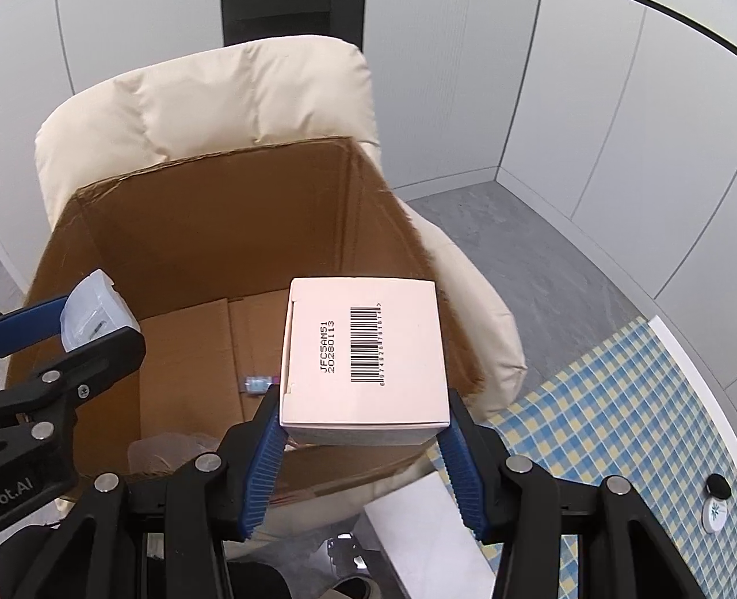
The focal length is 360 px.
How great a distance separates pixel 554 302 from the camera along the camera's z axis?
42.12 inches

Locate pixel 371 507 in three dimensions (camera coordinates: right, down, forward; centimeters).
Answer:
(0.4, 18.4, 27.5)

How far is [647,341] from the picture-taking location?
41.2 cm

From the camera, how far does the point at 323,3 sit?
0.646 m

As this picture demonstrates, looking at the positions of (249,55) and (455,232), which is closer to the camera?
(249,55)

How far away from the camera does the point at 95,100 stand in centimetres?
31.5

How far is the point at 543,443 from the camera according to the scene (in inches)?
12.51

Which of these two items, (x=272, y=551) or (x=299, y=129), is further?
(x=272, y=551)

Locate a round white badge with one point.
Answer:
[717,511]

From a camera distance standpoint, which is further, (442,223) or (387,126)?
(442,223)

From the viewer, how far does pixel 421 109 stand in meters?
1.058

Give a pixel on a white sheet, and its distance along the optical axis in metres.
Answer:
(432, 552), 0.249 metres

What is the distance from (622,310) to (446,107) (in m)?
0.973

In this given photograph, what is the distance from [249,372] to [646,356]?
544 millimetres

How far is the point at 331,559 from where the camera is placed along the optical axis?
23.69 inches

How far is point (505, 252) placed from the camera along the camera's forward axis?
1.204 meters

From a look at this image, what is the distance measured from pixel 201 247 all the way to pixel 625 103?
1293 millimetres

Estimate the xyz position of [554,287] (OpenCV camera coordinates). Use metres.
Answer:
(0.650, -0.045, 1.113)

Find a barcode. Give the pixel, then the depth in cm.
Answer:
(363, 353), 10.6 cm

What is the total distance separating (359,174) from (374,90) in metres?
0.780

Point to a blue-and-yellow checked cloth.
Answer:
(645, 431)
